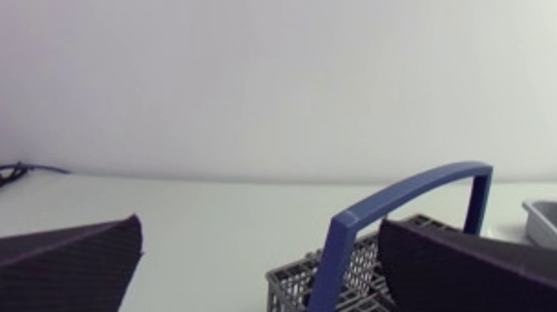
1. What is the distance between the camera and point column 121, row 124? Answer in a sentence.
From the lens, point column 121, row 124 is about 74.6 cm away.
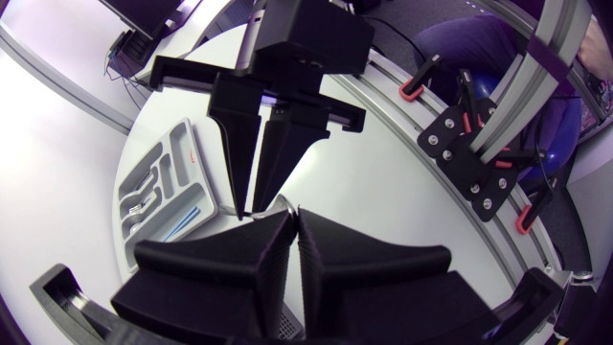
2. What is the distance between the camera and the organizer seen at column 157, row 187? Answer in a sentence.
From the lens, the organizer seen at column 157, row 187 is about 43.8 cm away.
